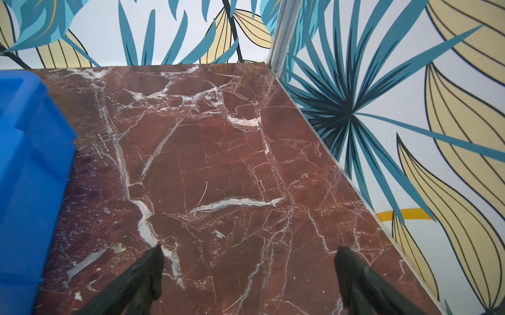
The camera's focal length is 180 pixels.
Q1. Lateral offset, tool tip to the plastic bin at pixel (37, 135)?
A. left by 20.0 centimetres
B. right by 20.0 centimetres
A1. A.

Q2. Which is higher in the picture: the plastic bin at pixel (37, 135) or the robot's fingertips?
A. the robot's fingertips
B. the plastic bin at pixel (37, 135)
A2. B.

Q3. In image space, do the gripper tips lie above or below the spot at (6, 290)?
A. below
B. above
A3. B.

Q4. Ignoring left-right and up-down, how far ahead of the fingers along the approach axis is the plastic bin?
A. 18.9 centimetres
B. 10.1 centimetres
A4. B.

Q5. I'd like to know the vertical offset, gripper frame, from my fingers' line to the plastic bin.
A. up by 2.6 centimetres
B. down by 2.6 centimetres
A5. A.

